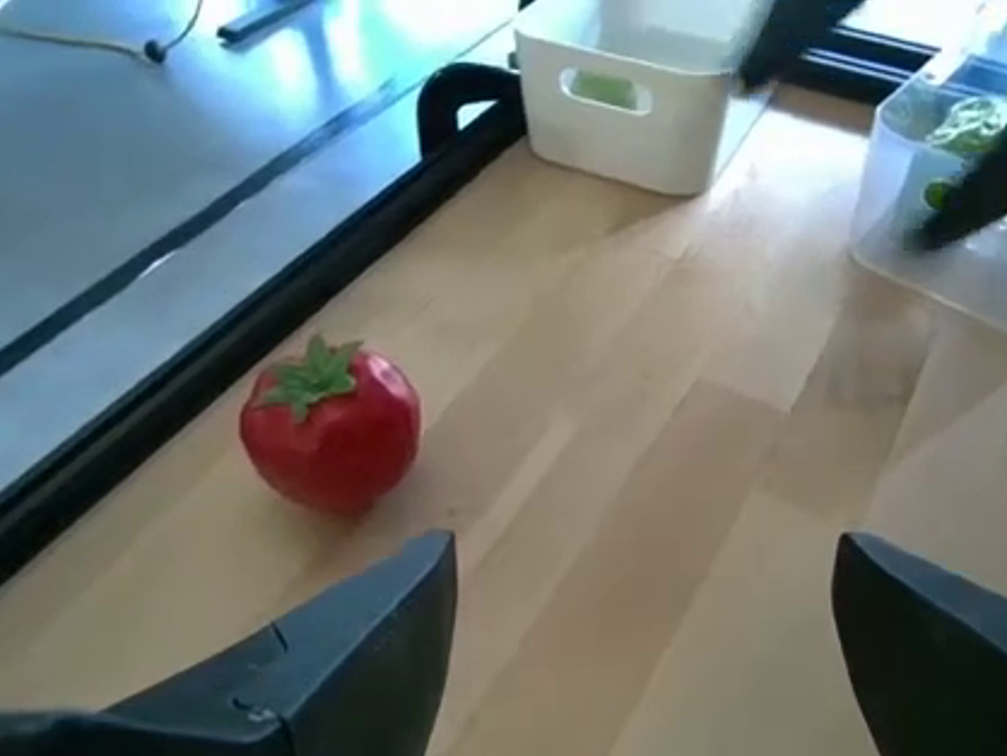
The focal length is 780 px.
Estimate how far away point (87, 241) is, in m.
1.793
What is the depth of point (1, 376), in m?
1.522
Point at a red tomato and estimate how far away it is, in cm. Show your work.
Pixel: (328, 415)
Endpoints: (253, 387), (408, 464)
Apparent span = sqrt((408 - 253)^2 + (464 - 387)^2) = 173 px
Real span ≈ 6.6 cm
Depth = focal length * real span / apparent span = 780 * 6.6 / 173 = 29.8 cm
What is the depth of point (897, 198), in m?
0.398
